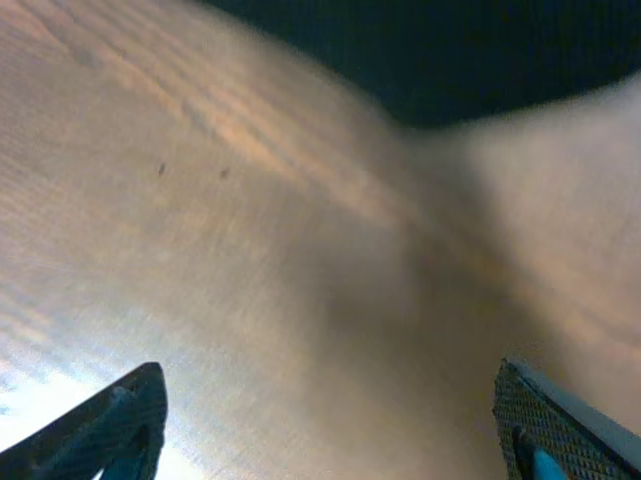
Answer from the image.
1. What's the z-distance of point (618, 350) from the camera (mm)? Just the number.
286
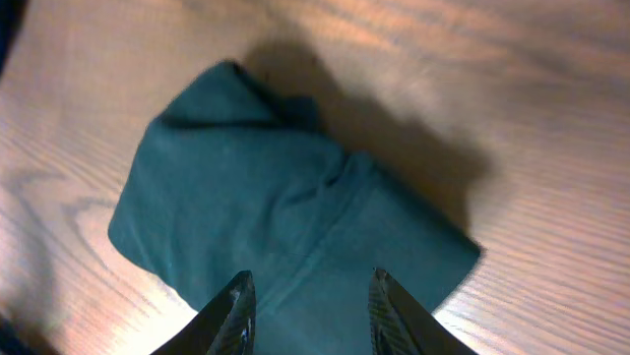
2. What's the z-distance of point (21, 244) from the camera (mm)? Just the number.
354
